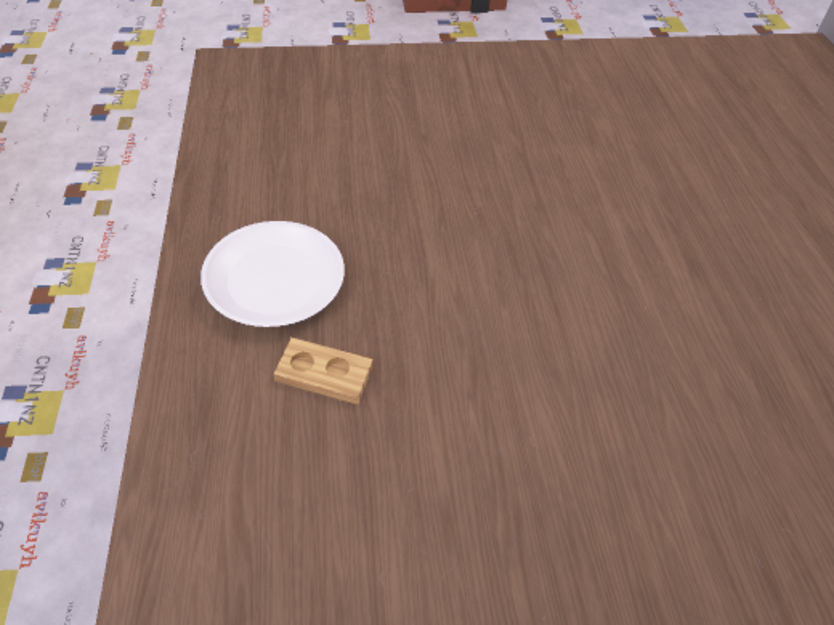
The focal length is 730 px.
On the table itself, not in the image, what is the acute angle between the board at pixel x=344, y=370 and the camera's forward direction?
Approx. 80°
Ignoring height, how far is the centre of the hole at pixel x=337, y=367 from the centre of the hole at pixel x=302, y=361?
Approx. 0.032 meters
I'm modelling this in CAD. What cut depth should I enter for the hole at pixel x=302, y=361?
Approx. 0.008 meters
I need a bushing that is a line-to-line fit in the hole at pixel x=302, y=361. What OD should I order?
Approx. 0.021 meters
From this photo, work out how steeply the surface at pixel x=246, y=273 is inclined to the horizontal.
Approx. 0°
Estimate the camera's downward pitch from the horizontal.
Approx. 51°
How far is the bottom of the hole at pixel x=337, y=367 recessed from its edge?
Approx. 0.009 meters
